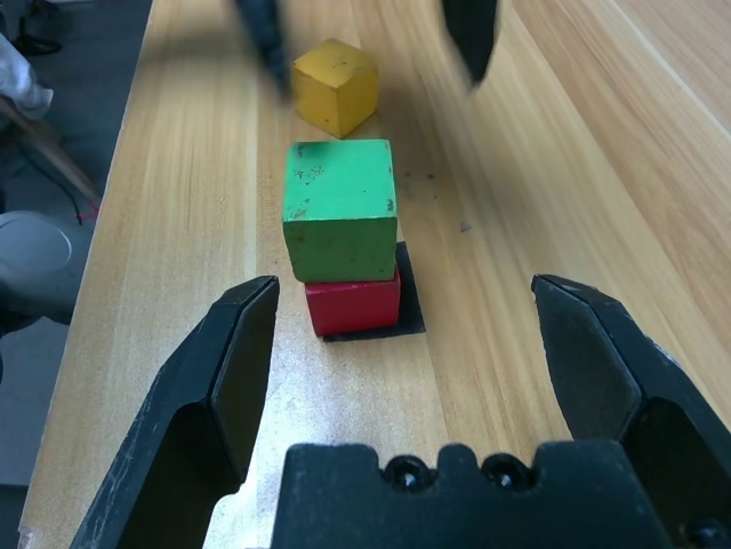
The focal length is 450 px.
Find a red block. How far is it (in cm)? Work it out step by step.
Location: (354, 301)
Endpoints: (310, 312), (400, 296)
Size in the image = sqrt((400 - 310)**2 + (312 - 296)**2) = 91 px
Actual size ~ 3.9 cm
Distance from the camera = focal length * actual size / size in the image = 450 * 3.9 / 91 = 19.3 cm
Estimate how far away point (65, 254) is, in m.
0.40
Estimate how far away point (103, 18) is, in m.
1.86
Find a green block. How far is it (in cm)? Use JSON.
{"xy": [339, 208], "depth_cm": 15.4}
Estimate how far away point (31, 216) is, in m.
0.39
